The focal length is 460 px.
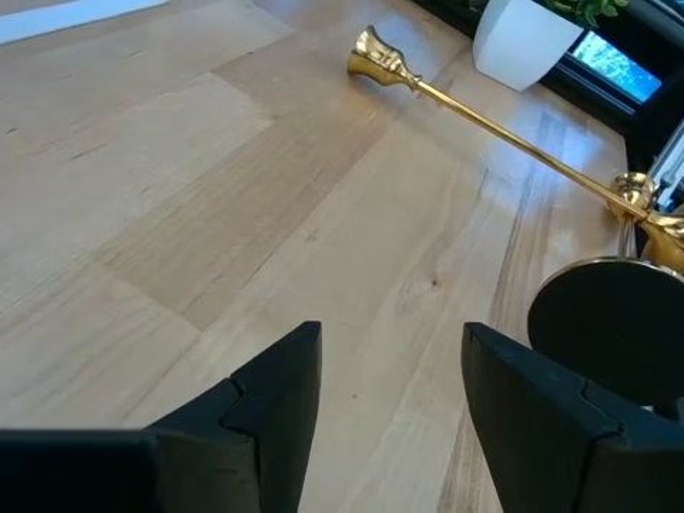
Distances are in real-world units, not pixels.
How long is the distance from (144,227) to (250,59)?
5.93 inches

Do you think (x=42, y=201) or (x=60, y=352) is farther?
(x=42, y=201)

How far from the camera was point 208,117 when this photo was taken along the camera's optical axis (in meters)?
0.226

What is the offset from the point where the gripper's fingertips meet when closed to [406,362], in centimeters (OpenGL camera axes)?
(1.4, -2.1, -6.9)

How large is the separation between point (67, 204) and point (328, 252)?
0.327 feet

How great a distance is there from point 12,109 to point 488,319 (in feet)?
0.715

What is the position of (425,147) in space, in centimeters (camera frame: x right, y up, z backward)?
(5.3, 6.9, -29.0)

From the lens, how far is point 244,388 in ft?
0.232

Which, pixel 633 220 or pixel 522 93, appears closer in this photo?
pixel 633 220

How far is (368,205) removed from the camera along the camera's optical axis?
0.758ft

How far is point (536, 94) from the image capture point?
17.46 inches

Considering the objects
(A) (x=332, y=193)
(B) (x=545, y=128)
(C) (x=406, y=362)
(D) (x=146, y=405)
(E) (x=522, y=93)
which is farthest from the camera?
(E) (x=522, y=93)

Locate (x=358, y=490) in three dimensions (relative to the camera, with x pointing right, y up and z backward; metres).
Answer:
(0.005, -0.072, -0.140)

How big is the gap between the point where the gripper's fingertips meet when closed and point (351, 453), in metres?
0.058

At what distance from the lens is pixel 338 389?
160 millimetres

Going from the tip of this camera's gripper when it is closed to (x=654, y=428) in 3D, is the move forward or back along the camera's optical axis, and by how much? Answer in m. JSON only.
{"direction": "back", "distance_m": 0.050}

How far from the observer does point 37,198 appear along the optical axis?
0.161m

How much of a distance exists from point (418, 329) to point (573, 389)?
12.1 centimetres

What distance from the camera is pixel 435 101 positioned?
34.1 cm

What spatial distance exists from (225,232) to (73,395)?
0.262ft

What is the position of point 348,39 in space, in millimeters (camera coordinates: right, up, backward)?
(5, 165, -350)

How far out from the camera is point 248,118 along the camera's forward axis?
23.8 cm

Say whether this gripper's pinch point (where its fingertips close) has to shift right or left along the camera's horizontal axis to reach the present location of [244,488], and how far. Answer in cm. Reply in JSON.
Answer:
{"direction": "left", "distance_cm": 2.3}

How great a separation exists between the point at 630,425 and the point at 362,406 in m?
0.108

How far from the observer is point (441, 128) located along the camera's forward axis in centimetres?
31.7

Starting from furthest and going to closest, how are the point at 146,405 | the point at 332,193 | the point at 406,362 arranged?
the point at 332,193 > the point at 406,362 > the point at 146,405
